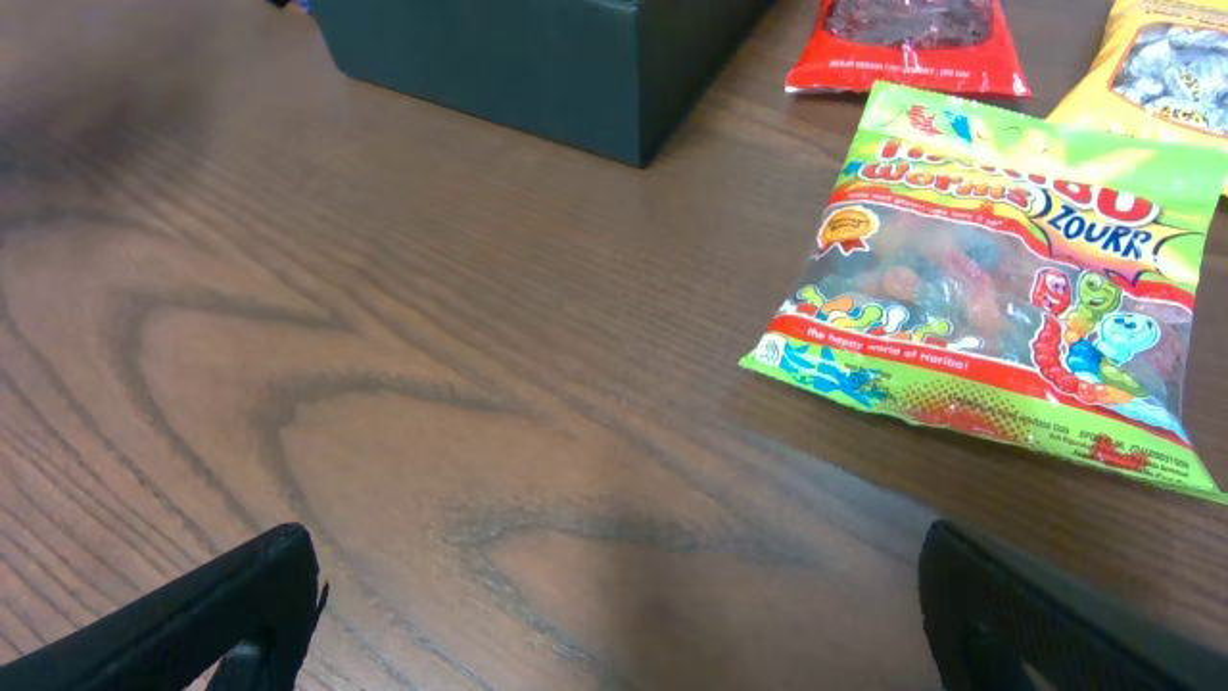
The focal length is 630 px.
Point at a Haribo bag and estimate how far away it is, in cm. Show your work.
Position in the image: (935, 45)
Edge pixels: (809, 44), (1014, 48)
Apparent size = √((1014 - 809)² + (48 - 44)²) = 205 px
Actual size ≈ 9.5 cm
Distance = focal length · actual size / apparent size = 630 · 9.5 / 205 = 29.2 cm
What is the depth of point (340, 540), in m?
0.21
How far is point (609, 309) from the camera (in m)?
0.26
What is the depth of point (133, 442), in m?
0.23
